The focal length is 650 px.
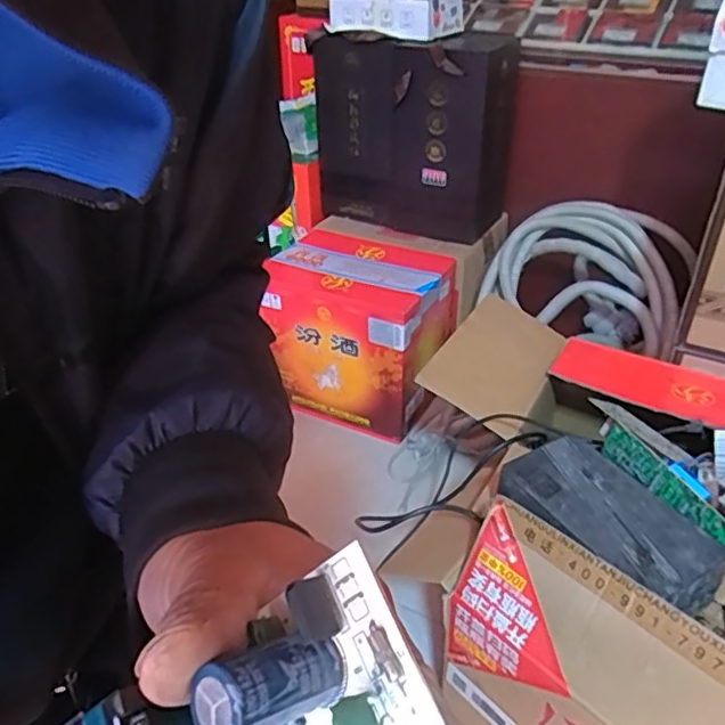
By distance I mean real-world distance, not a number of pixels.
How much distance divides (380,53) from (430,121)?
0.501 ft

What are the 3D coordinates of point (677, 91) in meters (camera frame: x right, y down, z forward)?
(0.543, -0.466, 1.116)

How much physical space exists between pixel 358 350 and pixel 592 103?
2.256ft

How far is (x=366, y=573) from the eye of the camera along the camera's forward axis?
0.515 ft

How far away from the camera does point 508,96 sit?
3.902 feet

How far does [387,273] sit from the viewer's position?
1191mm

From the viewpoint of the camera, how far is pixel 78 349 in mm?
256

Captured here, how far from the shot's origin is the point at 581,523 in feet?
1.932

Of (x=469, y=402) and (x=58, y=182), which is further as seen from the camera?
(x=469, y=402)

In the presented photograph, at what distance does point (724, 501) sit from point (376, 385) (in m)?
0.669

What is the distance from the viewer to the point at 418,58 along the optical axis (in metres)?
1.122

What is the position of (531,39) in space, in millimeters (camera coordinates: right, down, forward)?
(316, -603, 1208)

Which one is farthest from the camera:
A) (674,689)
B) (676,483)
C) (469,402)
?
(469,402)

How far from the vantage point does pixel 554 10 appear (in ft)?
4.114

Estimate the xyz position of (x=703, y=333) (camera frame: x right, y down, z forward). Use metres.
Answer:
(0.479, -0.041, 0.908)

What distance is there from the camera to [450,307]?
1281 mm

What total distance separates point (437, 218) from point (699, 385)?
58.8 centimetres

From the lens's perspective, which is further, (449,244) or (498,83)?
(449,244)

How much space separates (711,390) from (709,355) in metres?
0.052

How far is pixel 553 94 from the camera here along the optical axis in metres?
1.346

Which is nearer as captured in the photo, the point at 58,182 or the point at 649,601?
the point at 58,182

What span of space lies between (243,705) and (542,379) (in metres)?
0.832

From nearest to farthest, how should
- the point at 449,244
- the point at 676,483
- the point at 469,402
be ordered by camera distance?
1. the point at 676,483
2. the point at 469,402
3. the point at 449,244
